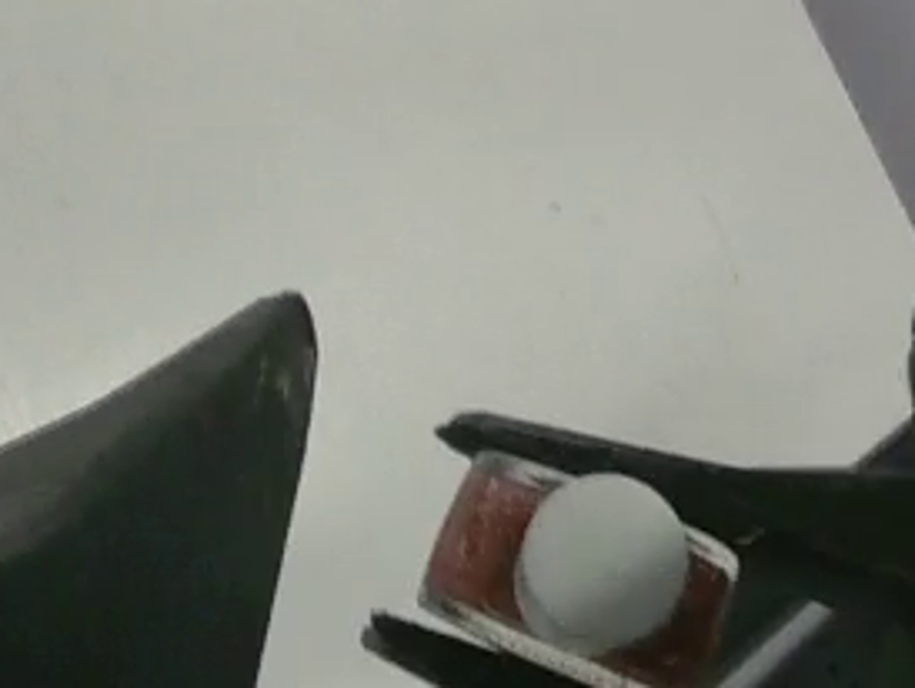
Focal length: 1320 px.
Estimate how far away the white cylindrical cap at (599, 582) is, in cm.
15.4
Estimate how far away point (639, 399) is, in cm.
59.1
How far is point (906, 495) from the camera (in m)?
0.160
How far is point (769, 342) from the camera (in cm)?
64.5
